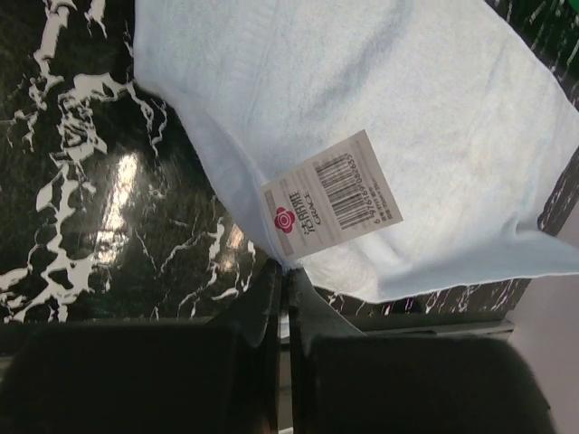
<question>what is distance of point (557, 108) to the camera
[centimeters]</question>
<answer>roughly 49.2 cm</answer>
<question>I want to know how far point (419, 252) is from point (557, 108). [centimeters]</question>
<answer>roughly 29.9 cm</answer>
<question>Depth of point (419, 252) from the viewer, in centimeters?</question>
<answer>roughly 43.6 cm</answer>
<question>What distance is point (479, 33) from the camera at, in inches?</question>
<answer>roughly 13.3 in</answer>
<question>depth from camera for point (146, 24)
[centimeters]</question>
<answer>roughly 18.7 cm</answer>
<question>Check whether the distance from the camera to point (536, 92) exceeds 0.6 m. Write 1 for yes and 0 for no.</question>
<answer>0</answer>
